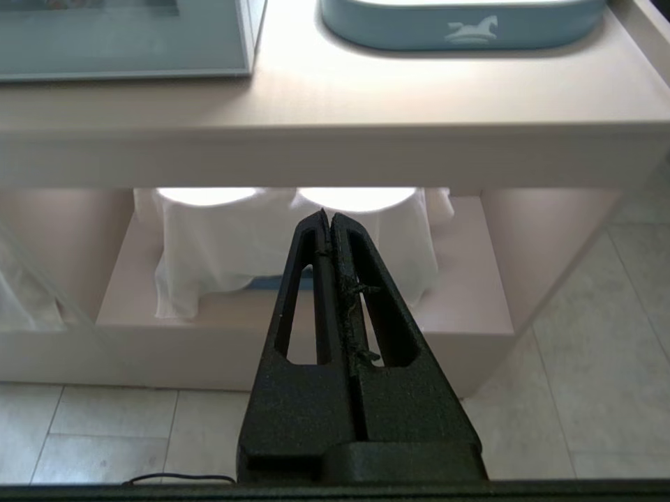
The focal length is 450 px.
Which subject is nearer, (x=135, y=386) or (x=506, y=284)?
(x=506, y=284)

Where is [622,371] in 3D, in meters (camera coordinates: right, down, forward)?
(0.770, 0.325, 1.298)

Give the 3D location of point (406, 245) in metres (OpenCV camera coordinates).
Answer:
(0.122, -0.010, 0.805)

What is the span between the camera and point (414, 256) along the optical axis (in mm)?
834

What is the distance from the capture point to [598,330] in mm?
1362

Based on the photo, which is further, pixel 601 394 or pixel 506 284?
pixel 601 394

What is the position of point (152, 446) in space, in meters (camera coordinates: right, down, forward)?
(-0.458, 0.492, 1.102)

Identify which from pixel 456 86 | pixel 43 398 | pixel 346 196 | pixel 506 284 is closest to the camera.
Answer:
pixel 456 86

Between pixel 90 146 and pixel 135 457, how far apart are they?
907mm

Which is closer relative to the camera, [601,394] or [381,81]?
[381,81]

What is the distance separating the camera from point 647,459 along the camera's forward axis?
116.6 cm

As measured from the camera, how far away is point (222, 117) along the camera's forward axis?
0.465 metres

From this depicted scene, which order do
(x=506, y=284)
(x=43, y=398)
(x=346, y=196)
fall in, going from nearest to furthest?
(x=346, y=196), (x=506, y=284), (x=43, y=398)

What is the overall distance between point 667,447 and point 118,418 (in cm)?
137.2

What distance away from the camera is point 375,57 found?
1.741 ft

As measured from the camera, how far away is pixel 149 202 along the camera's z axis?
81.1 centimetres

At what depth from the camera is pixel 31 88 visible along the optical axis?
1.600ft

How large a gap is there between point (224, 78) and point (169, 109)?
0.074m

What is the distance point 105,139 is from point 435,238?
0.709 m

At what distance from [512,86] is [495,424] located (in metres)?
0.946

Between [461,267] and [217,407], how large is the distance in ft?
2.314

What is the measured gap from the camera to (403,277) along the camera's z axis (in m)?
0.846

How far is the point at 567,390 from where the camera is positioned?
1.255m
